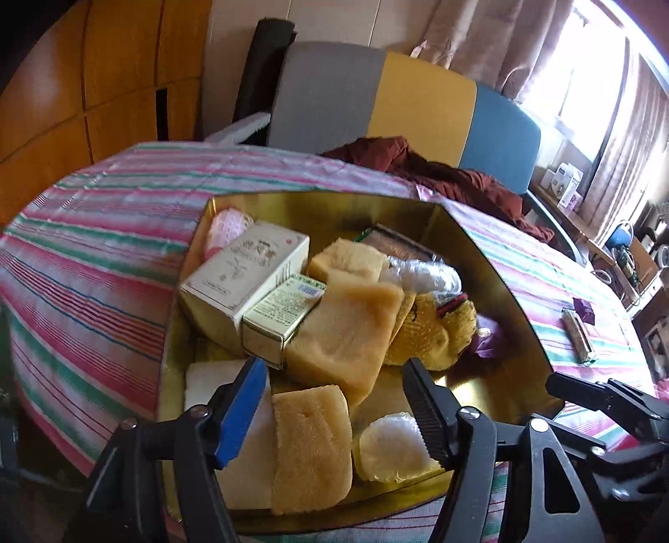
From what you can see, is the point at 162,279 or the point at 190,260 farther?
the point at 162,279

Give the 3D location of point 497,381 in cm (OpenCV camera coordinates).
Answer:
(15.5, 8.5, 19.6)

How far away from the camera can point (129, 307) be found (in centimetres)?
18.6

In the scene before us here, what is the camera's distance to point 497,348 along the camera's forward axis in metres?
0.186

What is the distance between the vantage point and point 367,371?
139 millimetres

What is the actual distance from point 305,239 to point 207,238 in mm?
96

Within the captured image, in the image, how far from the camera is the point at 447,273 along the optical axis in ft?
0.701

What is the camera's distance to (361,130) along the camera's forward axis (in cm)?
81.3

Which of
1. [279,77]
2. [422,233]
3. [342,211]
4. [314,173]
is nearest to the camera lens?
[342,211]

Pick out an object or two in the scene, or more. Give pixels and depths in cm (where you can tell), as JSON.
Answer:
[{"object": "larger tan sponge", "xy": [346, 334], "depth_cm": 15.2}, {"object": "cream carton", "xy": [247, 272], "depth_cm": 16.7}, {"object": "clear-wrapped round cake", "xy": [393, 447]}, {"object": "smaller green-printed box", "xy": [280, 321], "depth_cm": 15.1}]

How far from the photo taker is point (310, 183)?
0.378 metres

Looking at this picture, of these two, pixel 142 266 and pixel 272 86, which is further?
pixel 272 86

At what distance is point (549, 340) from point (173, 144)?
82.6cm

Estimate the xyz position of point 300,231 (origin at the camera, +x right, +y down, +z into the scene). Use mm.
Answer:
(-38, -70, 288)

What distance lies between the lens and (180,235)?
0.260 meters

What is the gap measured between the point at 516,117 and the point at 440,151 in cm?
42.5

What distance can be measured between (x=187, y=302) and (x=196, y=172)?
1.101 ft

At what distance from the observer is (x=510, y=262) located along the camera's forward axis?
351 mm
